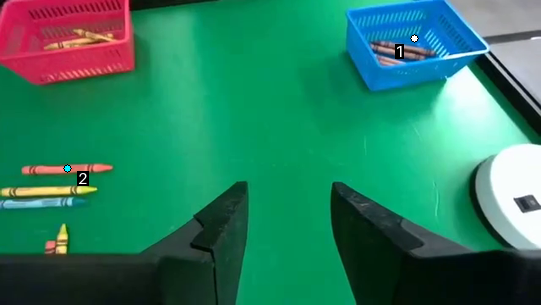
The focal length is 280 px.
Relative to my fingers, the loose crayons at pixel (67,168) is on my left.
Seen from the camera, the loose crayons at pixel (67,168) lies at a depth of 299 mm.
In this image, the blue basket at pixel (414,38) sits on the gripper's right.
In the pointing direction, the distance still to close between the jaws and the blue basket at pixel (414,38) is 360 mm.
